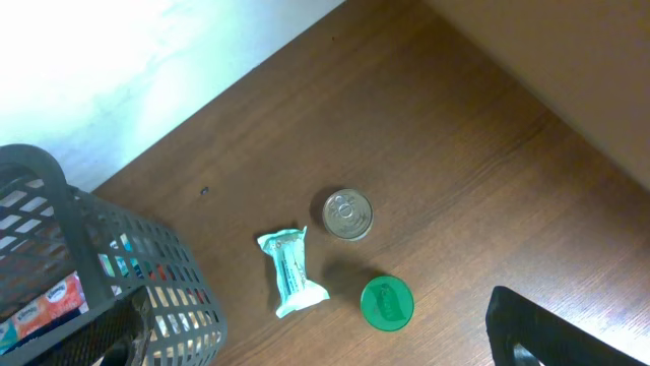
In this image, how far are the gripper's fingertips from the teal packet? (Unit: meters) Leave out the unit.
0.381

